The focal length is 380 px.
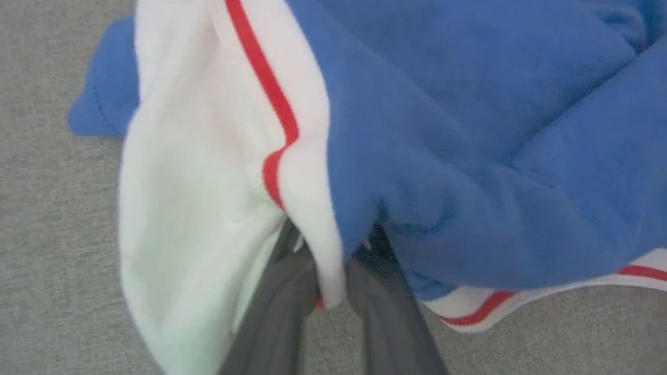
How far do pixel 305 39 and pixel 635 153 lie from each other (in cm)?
12.9

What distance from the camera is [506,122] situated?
0.517ft

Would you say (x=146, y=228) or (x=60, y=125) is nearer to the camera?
(x=146, y=228)

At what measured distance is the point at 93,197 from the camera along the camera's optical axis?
0.150 metres

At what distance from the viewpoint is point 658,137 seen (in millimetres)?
137

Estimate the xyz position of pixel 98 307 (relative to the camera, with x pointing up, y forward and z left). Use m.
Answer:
(-0.044, 0.147, 0.087)

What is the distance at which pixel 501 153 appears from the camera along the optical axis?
6.03 inches

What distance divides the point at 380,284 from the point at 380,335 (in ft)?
0.035

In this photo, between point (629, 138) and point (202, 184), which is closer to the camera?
point (202, 184)

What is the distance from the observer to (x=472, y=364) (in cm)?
16.0

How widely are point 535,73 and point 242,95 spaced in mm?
127

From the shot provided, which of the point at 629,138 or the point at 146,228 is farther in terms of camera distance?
the point at 629,138

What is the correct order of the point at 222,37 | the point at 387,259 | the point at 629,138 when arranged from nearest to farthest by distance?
the point at 387,259, the point at 222,37, the point at 629,138

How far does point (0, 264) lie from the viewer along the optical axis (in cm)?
14.6

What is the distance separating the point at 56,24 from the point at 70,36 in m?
0.010

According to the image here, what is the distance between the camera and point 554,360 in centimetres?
16.5

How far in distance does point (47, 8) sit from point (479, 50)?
19.3 centimetres

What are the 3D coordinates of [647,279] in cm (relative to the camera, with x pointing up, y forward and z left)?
(-4.2, 16.8, -14.1)

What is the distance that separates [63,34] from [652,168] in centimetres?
24.5

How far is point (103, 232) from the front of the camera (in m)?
0.149

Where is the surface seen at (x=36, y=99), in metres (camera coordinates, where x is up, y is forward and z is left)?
(0.036, 0.155, 0.123)

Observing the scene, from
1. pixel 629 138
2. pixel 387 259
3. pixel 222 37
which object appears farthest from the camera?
pixel 629 138

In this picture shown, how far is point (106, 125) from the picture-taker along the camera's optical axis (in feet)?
0.471
